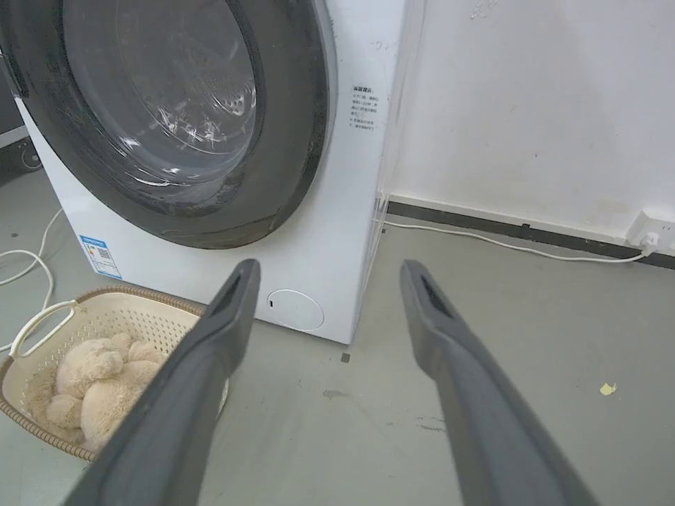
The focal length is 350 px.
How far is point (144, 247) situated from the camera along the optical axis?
0.65 meters

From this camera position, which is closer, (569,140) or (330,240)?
(330,240)

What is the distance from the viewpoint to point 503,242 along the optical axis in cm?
99.0

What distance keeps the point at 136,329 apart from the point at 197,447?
65.6 centimetres

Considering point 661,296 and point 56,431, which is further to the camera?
point 661,296

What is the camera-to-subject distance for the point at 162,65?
464 mm

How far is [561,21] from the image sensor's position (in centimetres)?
70.1

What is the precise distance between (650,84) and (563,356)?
0.60 meters

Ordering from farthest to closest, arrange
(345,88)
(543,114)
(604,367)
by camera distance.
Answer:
(543,114), (604,367), (345,88)

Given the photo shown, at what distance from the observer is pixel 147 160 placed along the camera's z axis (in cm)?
53.4

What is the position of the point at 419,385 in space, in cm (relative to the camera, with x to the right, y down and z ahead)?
(15.1, 24.5, 64.4)

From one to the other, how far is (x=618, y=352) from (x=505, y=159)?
503mm

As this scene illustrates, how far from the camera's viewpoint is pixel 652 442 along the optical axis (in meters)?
0.58

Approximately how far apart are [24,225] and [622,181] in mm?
1602

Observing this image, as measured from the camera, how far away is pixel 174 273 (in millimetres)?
671

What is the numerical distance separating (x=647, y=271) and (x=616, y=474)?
2.060 ft

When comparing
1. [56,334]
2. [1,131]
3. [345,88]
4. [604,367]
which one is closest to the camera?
[345,88]

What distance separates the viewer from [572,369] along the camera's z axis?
0.69m

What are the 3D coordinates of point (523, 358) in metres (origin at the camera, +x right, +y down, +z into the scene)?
(0.374, 0.211, 0.705)

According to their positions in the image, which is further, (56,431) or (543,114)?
(543,114)

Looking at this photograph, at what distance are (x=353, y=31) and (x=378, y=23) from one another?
1.03 inches

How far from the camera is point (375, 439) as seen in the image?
566mm

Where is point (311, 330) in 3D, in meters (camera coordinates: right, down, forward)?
(-0.052, 0.150, 0.669)
